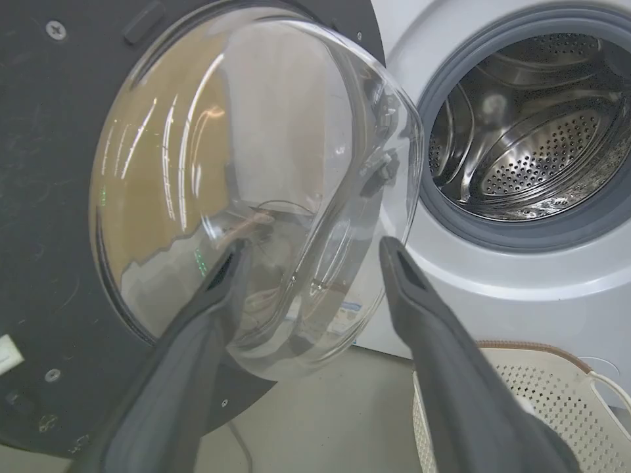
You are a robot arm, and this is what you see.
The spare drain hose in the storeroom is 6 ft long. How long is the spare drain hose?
6 ft
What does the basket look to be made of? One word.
Plastic
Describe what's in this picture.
A gripper's two dark fingers are in front of the open clear door of a white front-loading washing machine, with a cream perforated basket on the floor.
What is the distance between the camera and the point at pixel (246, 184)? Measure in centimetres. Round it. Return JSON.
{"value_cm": 22}
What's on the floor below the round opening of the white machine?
A cream perforated basket
